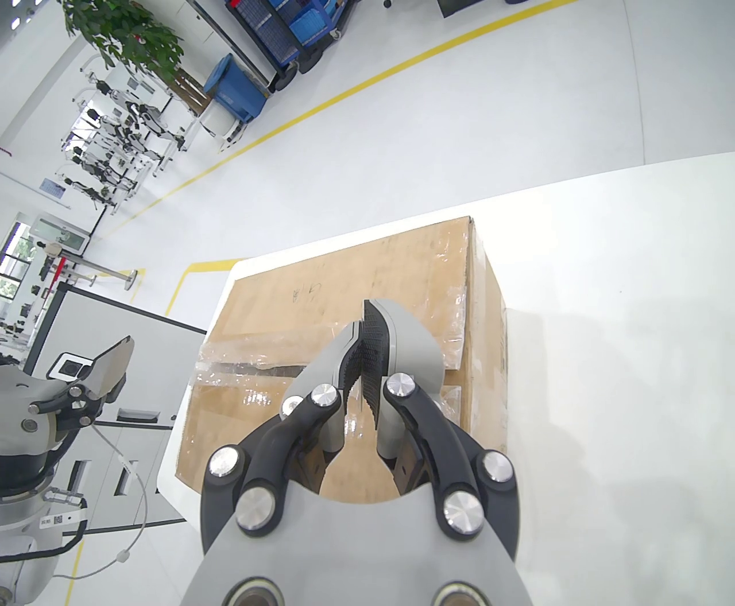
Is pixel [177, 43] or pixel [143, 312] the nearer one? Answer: Pixel [143, 312].
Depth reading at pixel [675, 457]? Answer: 0.21 metres.
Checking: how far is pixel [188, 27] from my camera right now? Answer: 2.35 metres.
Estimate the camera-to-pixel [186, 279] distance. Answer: 2.34 metres.
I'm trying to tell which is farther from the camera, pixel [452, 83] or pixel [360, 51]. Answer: Pixel [360, 51].
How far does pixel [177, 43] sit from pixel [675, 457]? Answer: 3.96 metres.
